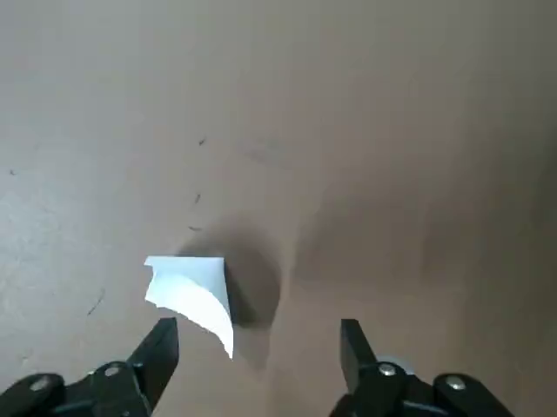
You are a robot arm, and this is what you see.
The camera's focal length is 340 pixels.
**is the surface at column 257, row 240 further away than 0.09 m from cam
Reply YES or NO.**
YES

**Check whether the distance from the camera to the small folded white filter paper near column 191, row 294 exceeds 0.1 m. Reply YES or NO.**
YES

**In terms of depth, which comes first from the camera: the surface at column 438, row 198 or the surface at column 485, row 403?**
The closer one is the surface at column 485, row 403.

